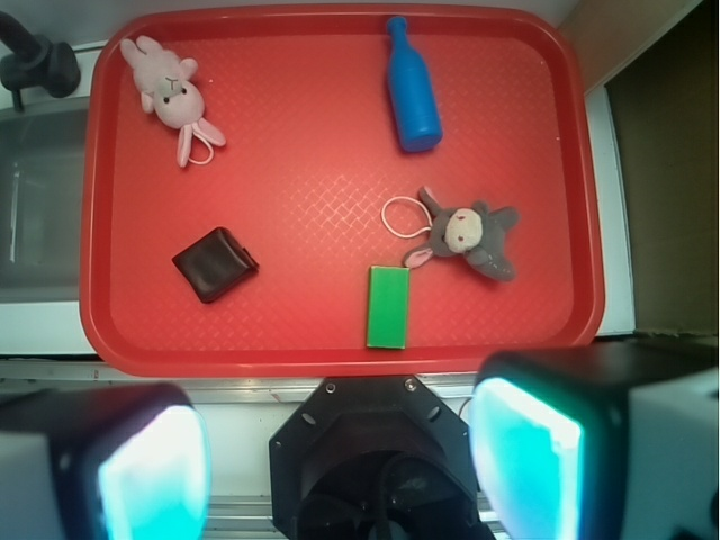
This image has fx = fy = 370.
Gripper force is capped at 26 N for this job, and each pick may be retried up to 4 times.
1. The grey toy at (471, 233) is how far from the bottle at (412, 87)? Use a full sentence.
Taking depth into account, the bottle at (412, 87) and the grey toy at (471, 233) are 0.121 metres apart.
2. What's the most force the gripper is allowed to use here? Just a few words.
26 N at most.
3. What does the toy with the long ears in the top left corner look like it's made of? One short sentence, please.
It looks like it's made of soft, plush fabric.
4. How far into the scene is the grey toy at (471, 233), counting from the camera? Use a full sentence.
The camera is separated from the grey toy at (471, 233) by 0.263 metres.
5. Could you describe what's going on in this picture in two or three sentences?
A red tray holds a blue bottle, a green box, a dark wallet-like item and two small plush toys, one pink and one grey. The tray sits next to what looks like a sink with a black tap. At the bottom edge, parts of a dark gripper with glowing cyan-white areas are in view.
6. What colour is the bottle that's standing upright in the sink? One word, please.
Blue, though it's actually lying on the tray.
